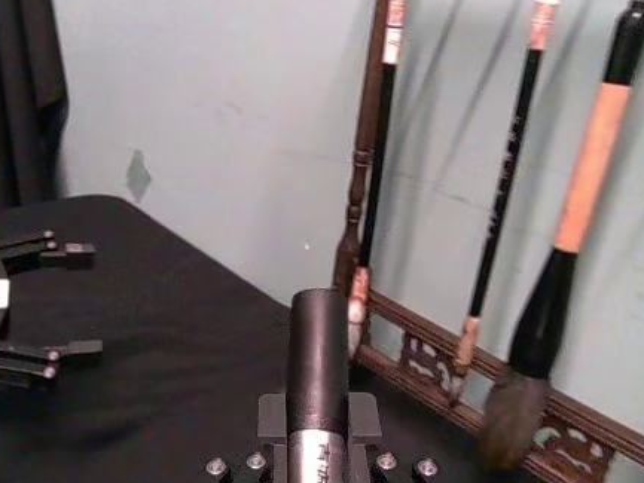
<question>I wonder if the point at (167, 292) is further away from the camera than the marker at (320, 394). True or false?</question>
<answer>true</answer>
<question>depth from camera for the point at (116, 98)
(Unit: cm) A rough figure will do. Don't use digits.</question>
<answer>seventy-eight centimetres</answer>
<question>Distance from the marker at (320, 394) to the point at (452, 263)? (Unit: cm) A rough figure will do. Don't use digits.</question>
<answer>thirty centimetres</answer>
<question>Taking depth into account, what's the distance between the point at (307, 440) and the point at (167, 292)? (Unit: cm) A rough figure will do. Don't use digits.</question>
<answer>forty-eight centimetres</answer>
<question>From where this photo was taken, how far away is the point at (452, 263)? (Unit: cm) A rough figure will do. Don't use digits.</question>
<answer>forty-four centimetres</answer>
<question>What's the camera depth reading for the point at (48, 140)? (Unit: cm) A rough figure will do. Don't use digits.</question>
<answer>ninety-seven centimetres</answer>
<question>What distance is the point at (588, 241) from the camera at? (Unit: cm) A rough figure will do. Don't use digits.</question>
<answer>thirty-six centimetres</answer>
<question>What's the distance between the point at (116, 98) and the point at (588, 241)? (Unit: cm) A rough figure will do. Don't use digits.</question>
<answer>sixty-four centimetres</answer>
